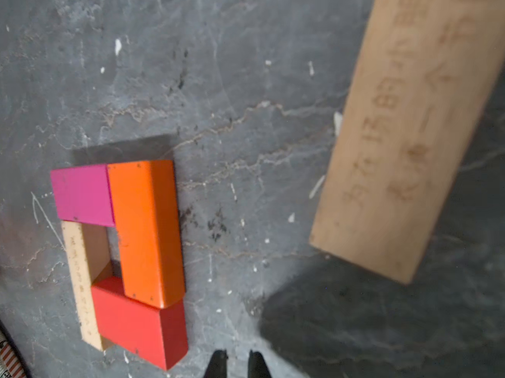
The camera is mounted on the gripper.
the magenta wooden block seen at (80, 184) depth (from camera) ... 5in
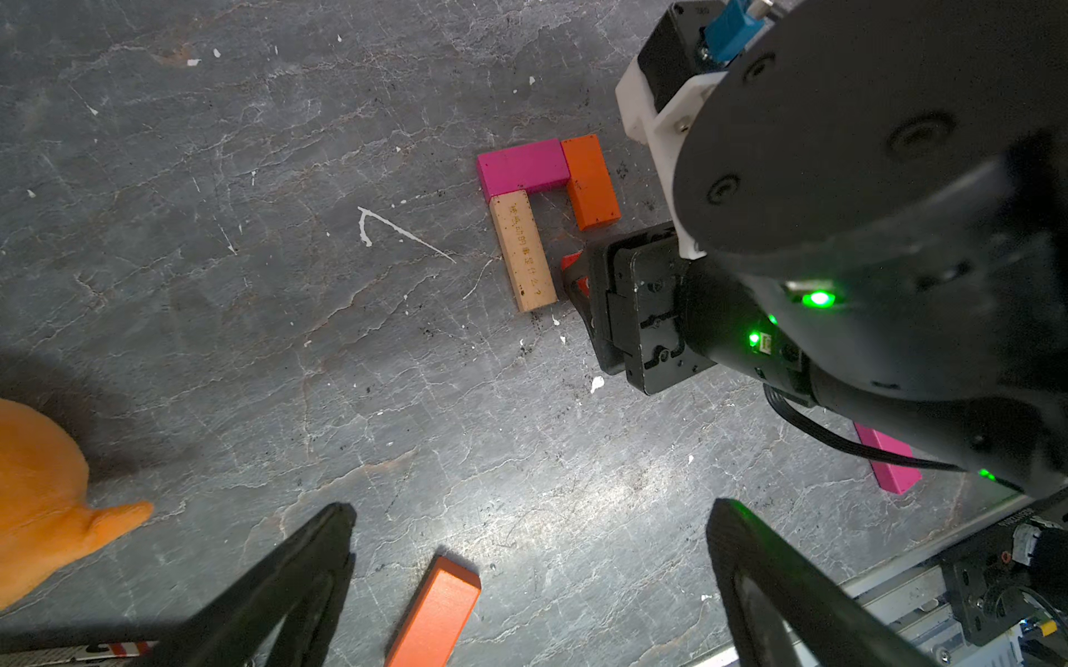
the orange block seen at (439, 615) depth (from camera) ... 8in
